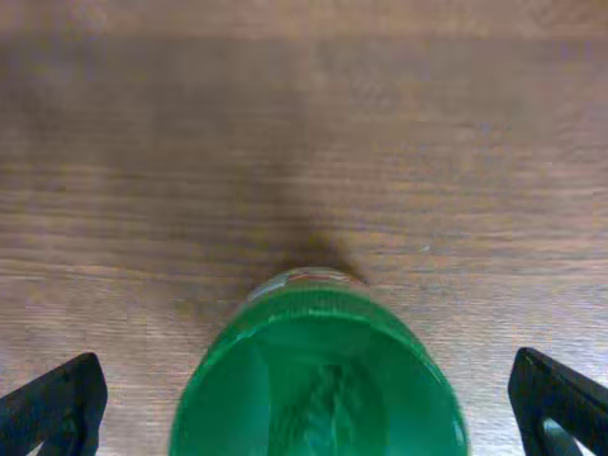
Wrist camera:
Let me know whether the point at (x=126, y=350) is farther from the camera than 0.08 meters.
Yes
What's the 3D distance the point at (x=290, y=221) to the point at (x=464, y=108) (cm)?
Approximately 8.7 centimeters
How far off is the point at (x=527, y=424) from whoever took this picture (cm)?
Approximately 8.5 centimeters
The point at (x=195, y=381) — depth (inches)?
Approximately 3.4 inches
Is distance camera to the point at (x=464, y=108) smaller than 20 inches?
Yes
